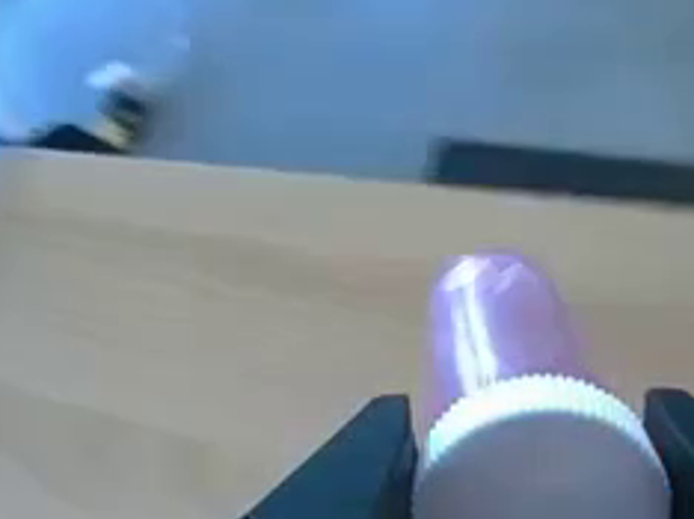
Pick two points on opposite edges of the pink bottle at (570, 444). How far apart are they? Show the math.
Physical span: about 2.2 cm
Endpoints: (422, 444), (653, 444)
Apparent span = 653 - 422 = 231 px
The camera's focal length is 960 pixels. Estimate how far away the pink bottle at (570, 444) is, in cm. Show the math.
Distance = focal length * physical span / apparent span = 960 * 2.2 / 231 = 9.1 cm
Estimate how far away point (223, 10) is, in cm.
191.3
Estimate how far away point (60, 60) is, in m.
2.04
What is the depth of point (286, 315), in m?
0.39
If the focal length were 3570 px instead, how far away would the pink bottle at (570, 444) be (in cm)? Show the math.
Distance = focal length * physical span / apparent span = 3570 * 2.2 / 231 = 34.0 cm
